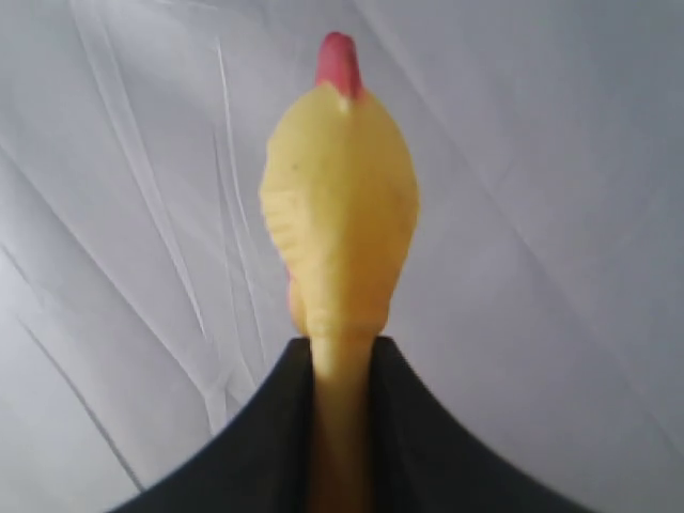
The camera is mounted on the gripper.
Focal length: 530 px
I want to know how far the rubber chicken is from the camera. A rough figure will do. Don't guess: give skip if it isn't shown.
=> about 9 cm
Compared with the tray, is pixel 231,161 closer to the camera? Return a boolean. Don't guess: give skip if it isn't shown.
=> skip
